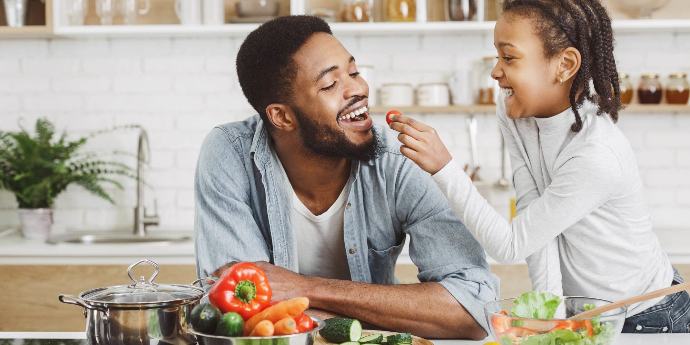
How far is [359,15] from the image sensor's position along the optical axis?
2.87 meters

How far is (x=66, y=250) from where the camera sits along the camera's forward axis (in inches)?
103

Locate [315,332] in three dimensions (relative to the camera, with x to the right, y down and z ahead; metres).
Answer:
(-0.05, 0.26, 1.00)

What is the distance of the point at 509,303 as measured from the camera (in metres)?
1.16

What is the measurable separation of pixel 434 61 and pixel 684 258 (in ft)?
4.88

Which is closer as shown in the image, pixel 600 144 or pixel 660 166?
pixel 600 144

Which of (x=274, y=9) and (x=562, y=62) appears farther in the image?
(x=274, y=9)

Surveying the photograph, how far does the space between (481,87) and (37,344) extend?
2346 millimetres

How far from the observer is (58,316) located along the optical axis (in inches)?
105

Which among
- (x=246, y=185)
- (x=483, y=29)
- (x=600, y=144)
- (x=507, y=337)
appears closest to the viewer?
(x=507, y=337)

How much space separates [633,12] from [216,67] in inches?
83.1

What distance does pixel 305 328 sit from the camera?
100 centimetres

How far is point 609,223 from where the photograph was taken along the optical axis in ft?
4.81

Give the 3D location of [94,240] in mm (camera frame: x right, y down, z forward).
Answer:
(-1265, 342, 3051)

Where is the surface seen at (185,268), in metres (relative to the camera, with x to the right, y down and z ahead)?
(-0.69, 0.42, 2.62)

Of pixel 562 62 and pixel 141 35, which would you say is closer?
pixel 562 62

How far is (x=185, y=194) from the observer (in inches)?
128

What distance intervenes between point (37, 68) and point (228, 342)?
2.83 meters

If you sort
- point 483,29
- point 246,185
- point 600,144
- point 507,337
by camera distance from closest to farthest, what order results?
point 507,337
point 600,144
point 246,185
point 483,29

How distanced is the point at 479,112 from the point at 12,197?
2532 millimetres

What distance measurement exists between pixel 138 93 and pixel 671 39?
9.11 feet

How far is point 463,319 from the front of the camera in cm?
141

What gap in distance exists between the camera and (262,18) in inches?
114
